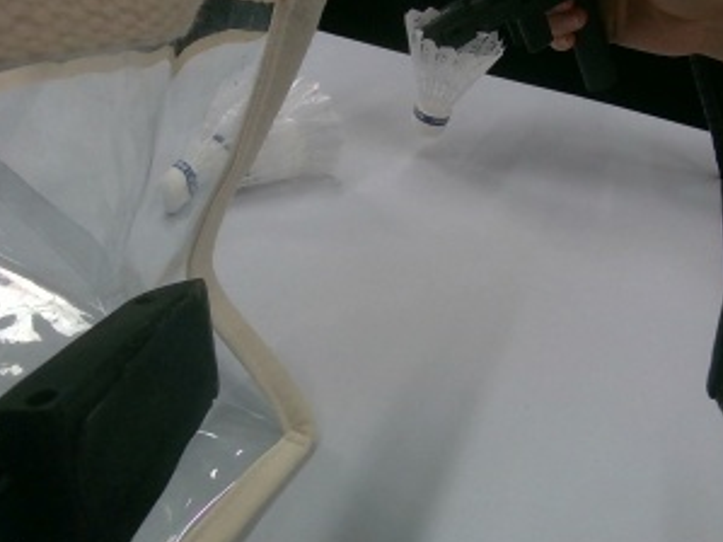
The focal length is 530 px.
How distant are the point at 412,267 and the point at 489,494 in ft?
0.415

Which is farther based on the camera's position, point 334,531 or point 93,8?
point 334,531

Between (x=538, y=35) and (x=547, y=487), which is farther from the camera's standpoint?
(x=538, y=35)

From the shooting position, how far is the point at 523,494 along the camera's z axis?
0.562 ft

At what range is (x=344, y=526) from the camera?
0.524 feet

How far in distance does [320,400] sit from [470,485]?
0.202ft

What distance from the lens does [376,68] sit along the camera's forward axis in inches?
21.23

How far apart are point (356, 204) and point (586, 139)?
252mm

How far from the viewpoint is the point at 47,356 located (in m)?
0.202

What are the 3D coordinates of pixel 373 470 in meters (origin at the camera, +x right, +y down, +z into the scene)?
(0.004, 0.067, 0.176)

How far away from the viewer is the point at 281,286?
250mm

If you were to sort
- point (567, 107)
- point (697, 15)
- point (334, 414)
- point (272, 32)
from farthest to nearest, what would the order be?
1. point (567, 107)
2. point (697, 15)
3. point (334, 414)
4. point (272, 32)

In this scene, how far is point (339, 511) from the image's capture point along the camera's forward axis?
16.3cm

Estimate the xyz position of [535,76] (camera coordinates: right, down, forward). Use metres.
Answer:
(0.195, -0.217, 0.568)

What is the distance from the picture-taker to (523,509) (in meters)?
0.167

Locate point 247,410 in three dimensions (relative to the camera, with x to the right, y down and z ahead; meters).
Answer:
(-0.040, 0.050, 0.191)

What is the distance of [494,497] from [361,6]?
2.049 ft

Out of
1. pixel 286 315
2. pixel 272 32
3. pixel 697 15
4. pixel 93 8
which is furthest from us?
pixel 697 15

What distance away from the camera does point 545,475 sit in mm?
178

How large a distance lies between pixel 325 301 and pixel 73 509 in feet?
0.605

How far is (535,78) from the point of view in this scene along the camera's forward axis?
0.568 metres

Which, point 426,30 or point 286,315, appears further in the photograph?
point 426,30

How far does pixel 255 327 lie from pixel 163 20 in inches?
6.73
